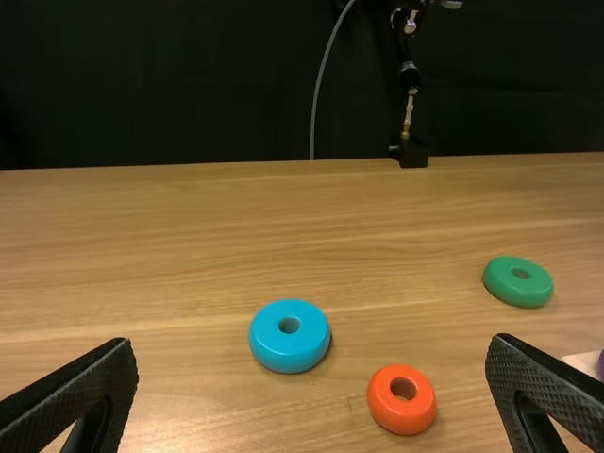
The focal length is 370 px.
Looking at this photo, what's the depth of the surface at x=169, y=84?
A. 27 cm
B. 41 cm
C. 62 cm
C
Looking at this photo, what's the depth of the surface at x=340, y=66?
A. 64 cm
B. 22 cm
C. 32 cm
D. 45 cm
A
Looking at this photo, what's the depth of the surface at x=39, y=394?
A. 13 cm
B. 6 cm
B
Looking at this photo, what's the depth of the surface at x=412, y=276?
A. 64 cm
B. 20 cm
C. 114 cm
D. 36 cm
D
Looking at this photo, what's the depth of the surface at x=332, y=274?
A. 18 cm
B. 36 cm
B
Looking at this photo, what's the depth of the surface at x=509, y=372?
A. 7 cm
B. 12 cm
A
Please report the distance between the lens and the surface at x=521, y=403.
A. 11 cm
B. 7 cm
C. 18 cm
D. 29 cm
B
